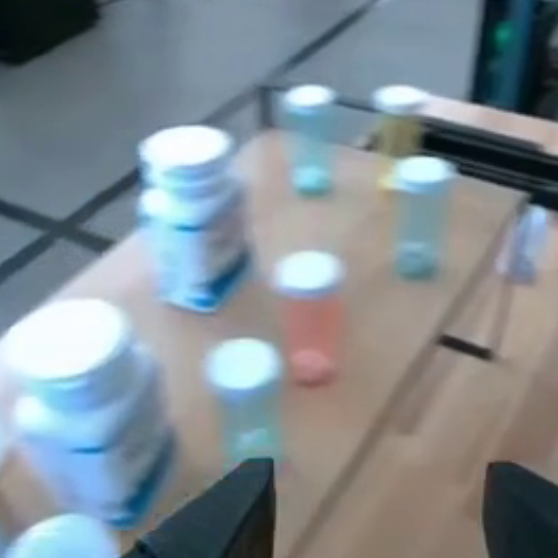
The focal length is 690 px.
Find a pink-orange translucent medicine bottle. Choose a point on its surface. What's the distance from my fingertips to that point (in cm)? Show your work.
Where the fingertips would meet: at (392, 494), depth ≈ 11.0 cm
Pink-orange translucent medicine bottle: at (308, 274), depth ≈ 28.8 cm
Ahead = object depth - fingertip depth = 28.8 - 11.0 = 17.8 cm
Right of the fingertips ≈ -1.9 cm
Down from the fingertips ≈ -6.1 cm
Straight-line distance = sqrt(ahead^2 + right^2 + down^2) = sqrt(17.8^2 + (-1.9)^2 + (-6.1)^2) = 18.9 cm
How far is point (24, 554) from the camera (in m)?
0.207
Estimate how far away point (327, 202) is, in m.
0.435
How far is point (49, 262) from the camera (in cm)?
199.8
